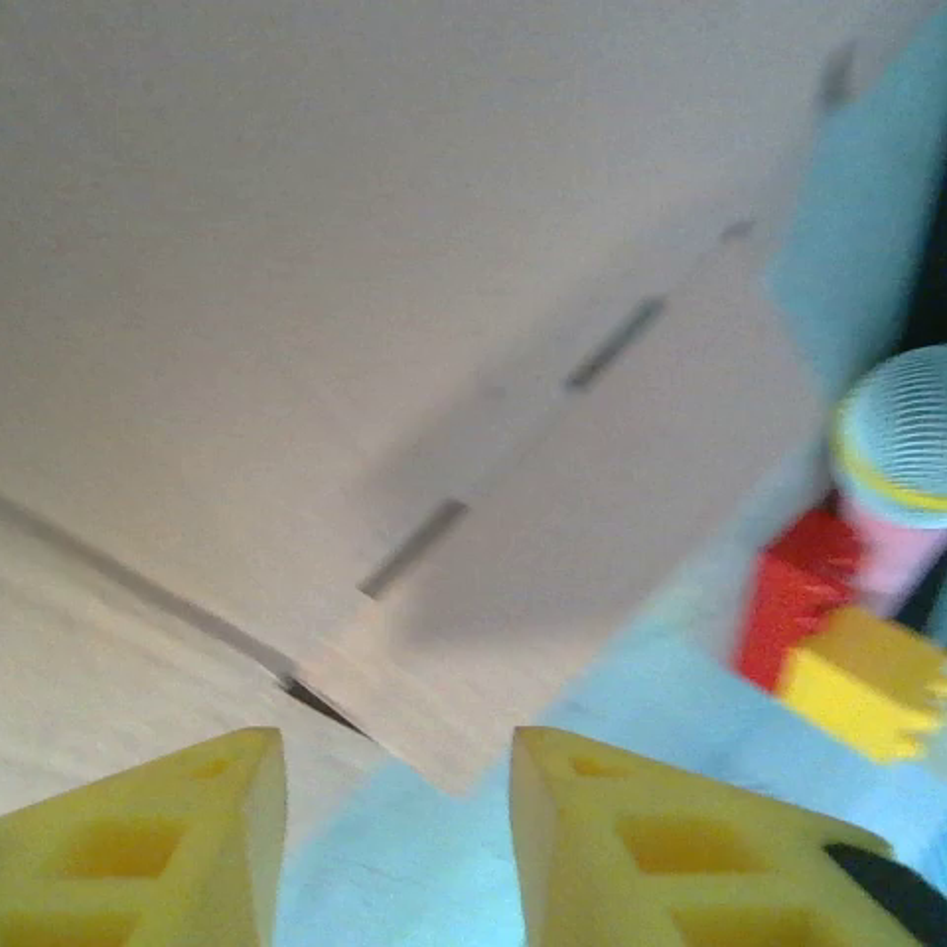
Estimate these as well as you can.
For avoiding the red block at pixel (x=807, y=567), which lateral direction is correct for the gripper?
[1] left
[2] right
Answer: [1] left
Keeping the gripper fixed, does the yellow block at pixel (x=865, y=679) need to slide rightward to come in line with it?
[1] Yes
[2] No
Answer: [2] No
